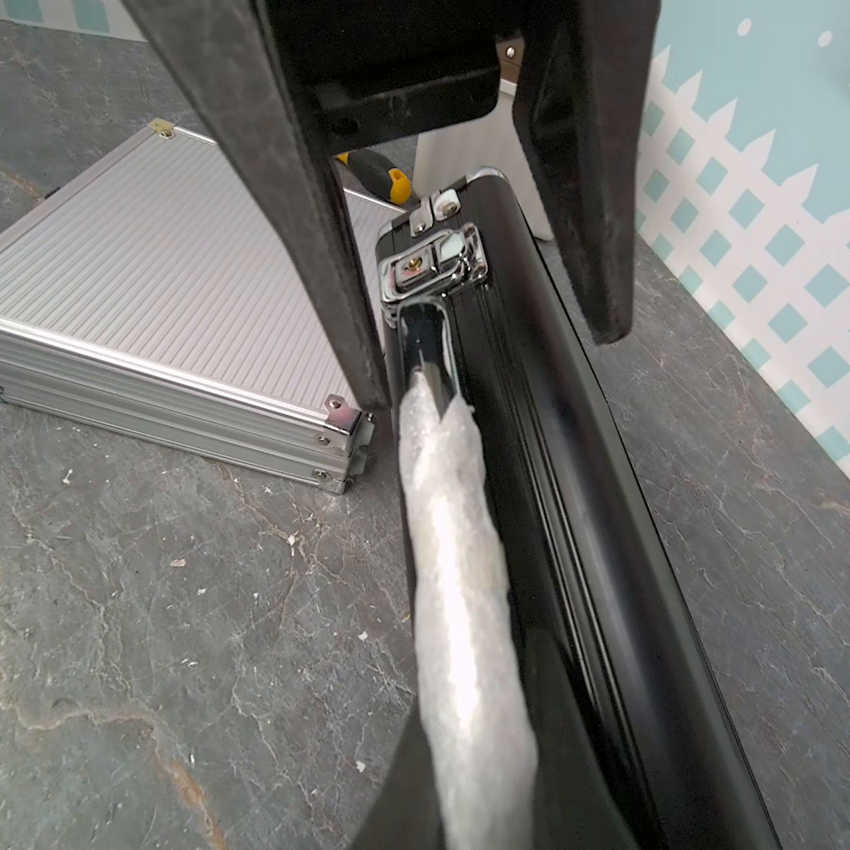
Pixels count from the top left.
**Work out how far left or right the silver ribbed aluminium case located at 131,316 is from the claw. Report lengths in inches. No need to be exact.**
Left by 7 in

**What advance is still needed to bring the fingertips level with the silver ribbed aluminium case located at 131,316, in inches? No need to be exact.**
7 in

